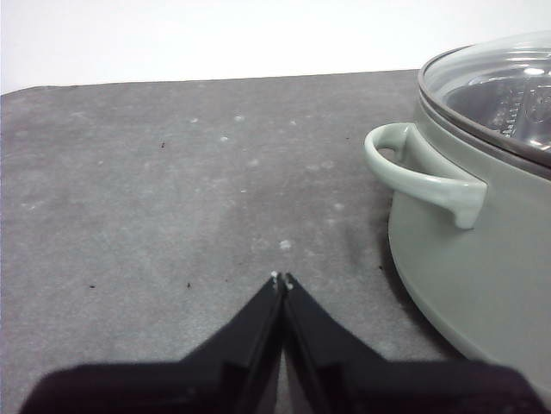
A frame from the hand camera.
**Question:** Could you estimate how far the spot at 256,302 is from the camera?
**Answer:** Looks like 10.7 cm.

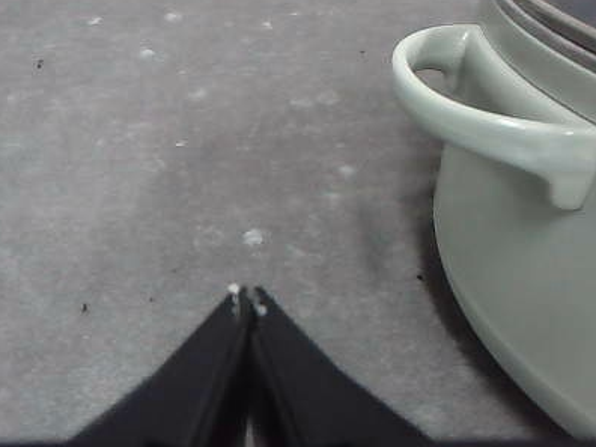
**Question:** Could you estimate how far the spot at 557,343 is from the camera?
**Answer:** Looks like 21.4 cm.

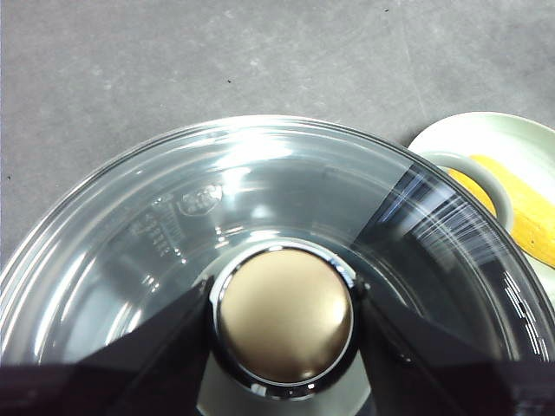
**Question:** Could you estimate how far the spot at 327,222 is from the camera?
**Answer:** Looks like 22.1 cm.

